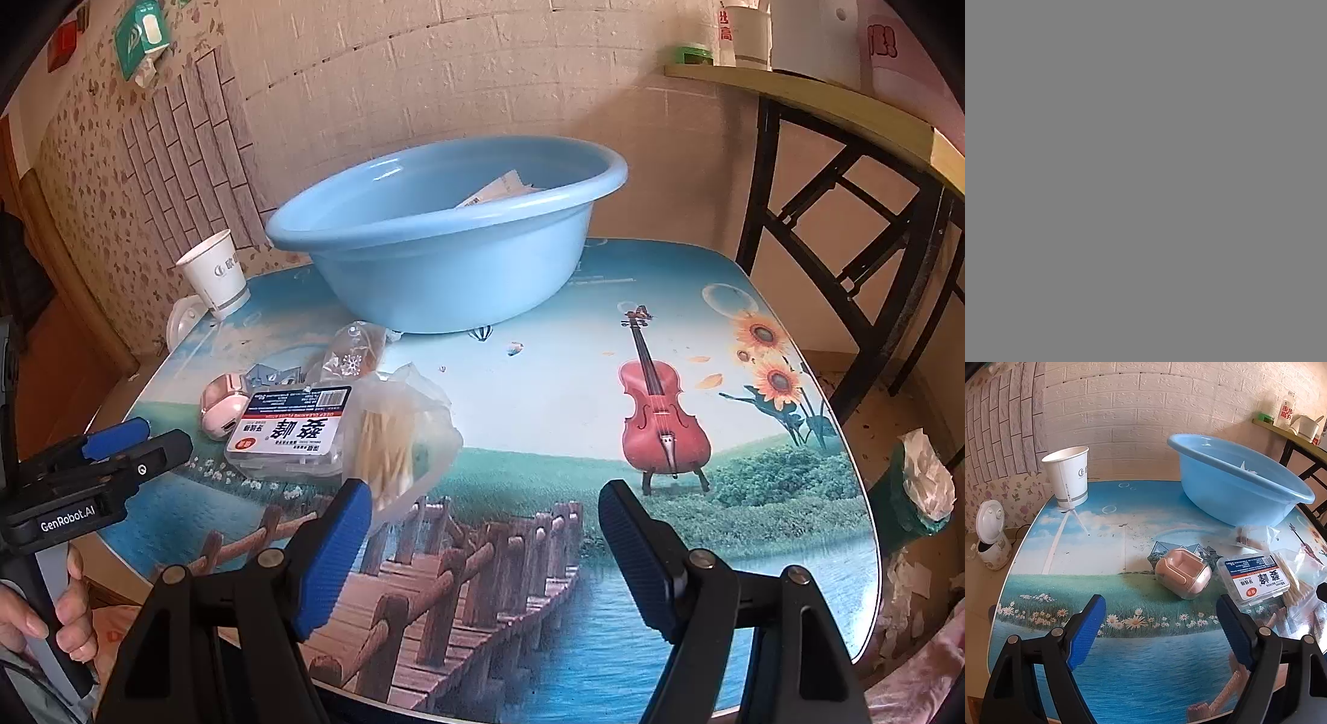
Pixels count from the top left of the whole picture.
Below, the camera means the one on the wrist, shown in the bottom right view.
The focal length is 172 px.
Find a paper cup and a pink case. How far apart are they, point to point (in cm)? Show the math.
Paper cup: pixel (1068, 476), depth ≈ 19.7 cm
Pink case: pixel (1184, 575), depth ≈ 14.0 cm
Difference across the image ≈ 19.3 cm
Depth difference = 19.7 − 14.0 = 5.7 cm
Straight-line distance = √(difference across the image² + depth difference²) = √(19.3² + 5.7²) = 20.1 cm
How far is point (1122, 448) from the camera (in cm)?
60.1
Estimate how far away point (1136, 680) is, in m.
0.101
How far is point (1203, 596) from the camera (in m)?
0.157
